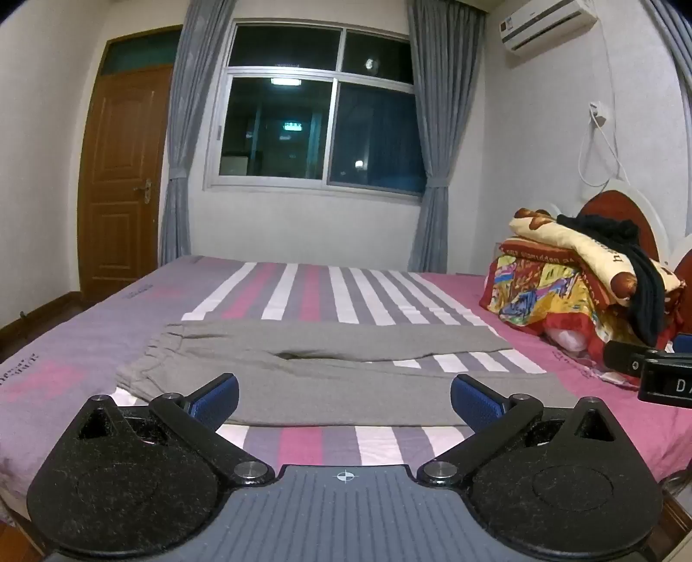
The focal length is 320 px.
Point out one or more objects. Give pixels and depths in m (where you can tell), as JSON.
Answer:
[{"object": "bed", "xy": [389, 445], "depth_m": 0.413}, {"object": "window", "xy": [320, 112]}]

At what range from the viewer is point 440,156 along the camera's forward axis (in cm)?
217.0

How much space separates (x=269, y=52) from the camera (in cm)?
187.5

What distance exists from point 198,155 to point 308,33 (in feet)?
4.22

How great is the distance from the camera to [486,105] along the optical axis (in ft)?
6.93

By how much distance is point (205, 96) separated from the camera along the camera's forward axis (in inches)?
71.12

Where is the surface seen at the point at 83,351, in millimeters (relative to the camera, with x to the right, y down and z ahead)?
(-579, 119, 534)

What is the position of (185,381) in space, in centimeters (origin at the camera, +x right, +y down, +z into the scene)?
(-28.1, 14.8, 50.7)

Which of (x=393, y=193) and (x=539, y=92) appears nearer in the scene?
(x=539, y=92)

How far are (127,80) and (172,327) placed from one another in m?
2.32

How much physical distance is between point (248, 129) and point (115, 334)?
1.93m

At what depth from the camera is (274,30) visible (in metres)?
1.81

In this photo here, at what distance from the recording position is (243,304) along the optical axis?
0.95 m

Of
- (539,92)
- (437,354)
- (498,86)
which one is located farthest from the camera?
(498,86)

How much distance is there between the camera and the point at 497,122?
2.00 m

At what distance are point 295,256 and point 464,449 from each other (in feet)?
7.50

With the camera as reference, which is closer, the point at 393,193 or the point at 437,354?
the point at 437,354

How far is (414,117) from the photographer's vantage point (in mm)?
2195
